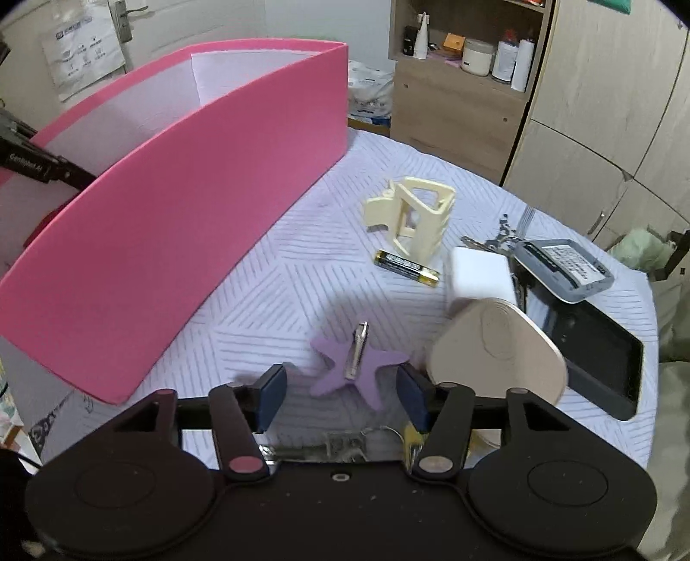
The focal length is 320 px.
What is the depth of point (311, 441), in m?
0.152
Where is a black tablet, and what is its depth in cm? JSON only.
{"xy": [594, 363], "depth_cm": 15.6}
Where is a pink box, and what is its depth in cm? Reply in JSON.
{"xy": [193, 206], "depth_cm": 14.9}
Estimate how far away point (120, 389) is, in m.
0.146
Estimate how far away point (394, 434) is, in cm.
15.3
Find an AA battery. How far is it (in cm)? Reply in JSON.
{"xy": [405, 266], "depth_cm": 20.2}
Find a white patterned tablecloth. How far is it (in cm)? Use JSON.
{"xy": [277, 293], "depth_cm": 20.1}
